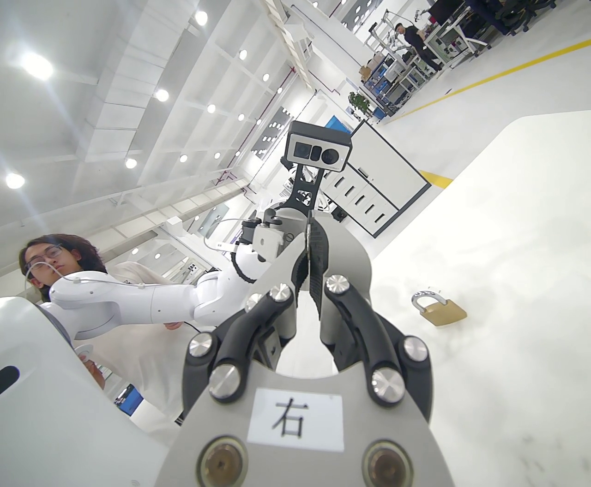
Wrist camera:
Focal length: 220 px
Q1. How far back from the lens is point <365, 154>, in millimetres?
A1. 2006 mm

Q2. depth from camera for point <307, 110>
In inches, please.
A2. 223.1 in

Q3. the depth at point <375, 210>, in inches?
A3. 86.3 in

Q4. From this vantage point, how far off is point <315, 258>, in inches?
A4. 4.5 in

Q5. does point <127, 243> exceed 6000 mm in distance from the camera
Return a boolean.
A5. false

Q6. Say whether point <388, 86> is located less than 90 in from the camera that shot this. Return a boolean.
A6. false

